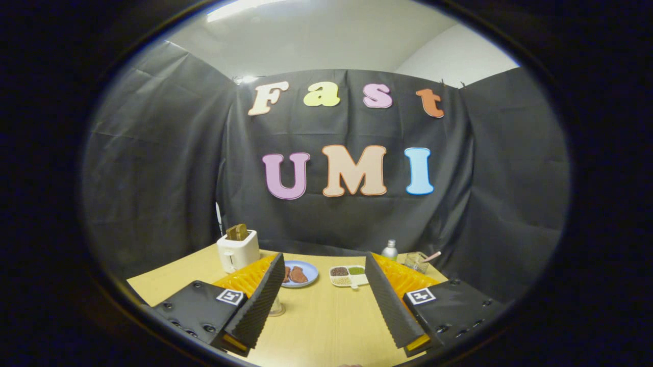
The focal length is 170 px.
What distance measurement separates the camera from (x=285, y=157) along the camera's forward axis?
2.935ft

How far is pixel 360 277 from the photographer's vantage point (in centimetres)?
53.1

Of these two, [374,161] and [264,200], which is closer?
[374,161]

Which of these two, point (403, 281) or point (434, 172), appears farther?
point (434, 172)

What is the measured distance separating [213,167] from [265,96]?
2.118ft

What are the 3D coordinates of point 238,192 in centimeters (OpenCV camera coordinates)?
(-58.9, 2.2, 96.6)

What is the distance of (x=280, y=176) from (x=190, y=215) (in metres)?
0.609

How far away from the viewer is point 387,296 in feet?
0.251

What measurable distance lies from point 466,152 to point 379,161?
550 mm

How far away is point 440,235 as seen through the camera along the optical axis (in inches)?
30.14

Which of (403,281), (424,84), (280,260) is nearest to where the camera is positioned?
(403,281)

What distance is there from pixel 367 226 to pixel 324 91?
0.924 meters

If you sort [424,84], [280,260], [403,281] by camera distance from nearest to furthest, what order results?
[403,281]
[280,260]
[424,84]

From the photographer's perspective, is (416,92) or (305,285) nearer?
(305,285)

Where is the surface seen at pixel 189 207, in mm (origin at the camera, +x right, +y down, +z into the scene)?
(-781, 113, 679)

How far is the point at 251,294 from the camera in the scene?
0.070 m

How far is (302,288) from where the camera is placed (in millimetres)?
480

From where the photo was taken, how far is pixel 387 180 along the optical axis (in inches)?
31.92

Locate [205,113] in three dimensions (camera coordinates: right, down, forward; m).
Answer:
(-0.814, -0.572, 0.746)

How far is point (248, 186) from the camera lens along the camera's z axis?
948mm

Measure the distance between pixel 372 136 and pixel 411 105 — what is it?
0.340m

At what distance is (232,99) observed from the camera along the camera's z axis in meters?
0.950

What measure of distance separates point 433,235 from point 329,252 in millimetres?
610
